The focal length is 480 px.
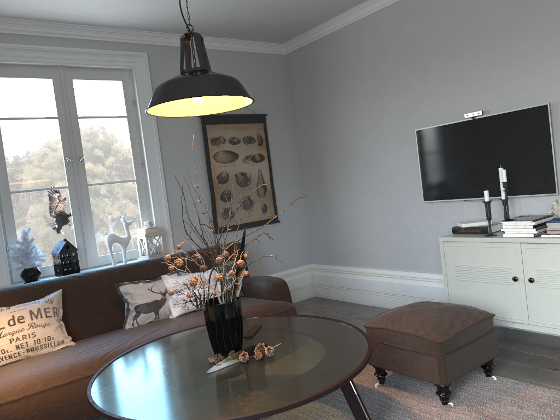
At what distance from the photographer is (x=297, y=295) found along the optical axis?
5165 mm

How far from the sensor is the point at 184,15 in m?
3.97

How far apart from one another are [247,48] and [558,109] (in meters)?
2.94

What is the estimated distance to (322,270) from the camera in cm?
518

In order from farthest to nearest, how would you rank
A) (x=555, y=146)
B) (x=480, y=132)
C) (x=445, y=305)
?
1. (x=480, y=132)
2. (x=555, y=146)
3. (x=445, y=305)

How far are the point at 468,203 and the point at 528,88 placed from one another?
930 millimetres

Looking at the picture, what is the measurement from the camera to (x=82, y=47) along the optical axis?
3.97m

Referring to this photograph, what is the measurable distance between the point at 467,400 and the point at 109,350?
2002mm

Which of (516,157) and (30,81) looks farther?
(30,81)

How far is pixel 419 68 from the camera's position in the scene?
155 inches

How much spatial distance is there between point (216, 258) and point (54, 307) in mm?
1451

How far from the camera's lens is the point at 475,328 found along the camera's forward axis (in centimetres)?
259

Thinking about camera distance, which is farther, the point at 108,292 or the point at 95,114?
the point at 95,114

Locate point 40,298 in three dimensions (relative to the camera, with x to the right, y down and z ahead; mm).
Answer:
(-1523, 586, 3087)

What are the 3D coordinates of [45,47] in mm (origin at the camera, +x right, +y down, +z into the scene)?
(-1822, -1240, 3770)

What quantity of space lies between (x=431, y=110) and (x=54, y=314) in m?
3.13

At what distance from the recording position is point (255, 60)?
501 cm

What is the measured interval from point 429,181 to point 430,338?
70.5 inches

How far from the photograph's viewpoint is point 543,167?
324 cm

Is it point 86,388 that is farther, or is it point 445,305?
point 445,305

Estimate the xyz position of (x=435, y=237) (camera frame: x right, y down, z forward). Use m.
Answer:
(1.29, 0.25, 4.04)

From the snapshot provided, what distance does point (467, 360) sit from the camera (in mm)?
2553

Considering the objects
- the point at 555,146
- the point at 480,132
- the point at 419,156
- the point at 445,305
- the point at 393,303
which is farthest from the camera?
the point at 393,303
